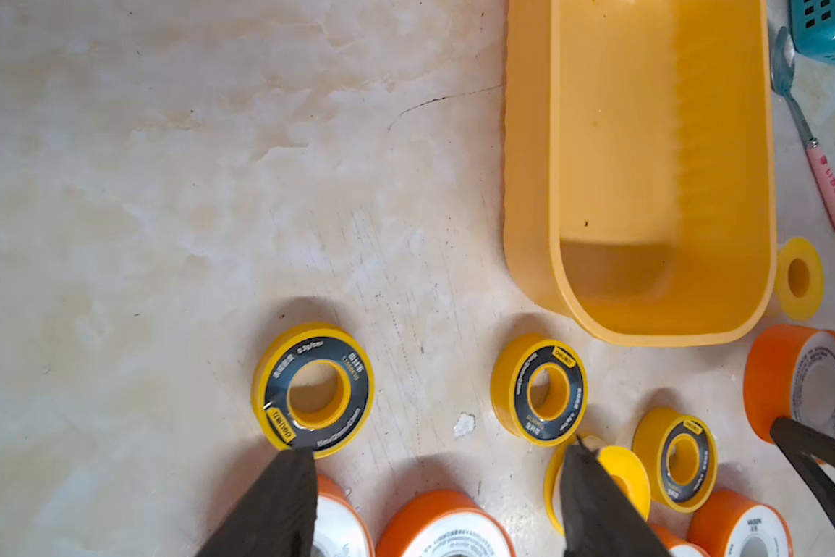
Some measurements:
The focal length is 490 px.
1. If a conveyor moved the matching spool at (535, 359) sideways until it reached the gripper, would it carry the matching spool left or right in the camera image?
left
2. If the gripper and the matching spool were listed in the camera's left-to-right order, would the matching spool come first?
no
